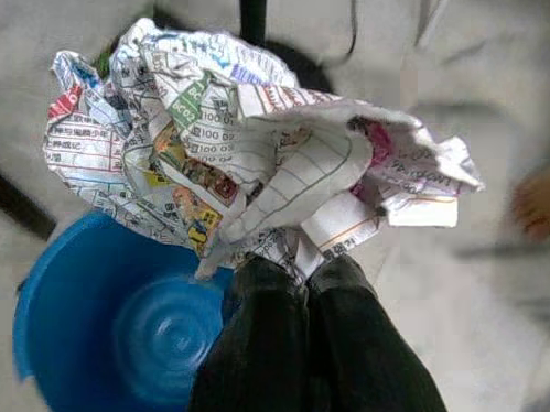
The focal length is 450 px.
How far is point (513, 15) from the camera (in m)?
0.852
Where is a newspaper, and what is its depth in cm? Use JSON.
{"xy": [201, 147], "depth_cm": 8.2}
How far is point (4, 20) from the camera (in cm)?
80.5
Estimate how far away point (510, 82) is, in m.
0.823
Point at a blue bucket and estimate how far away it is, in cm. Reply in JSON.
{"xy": [118, 326], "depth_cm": 63.1}
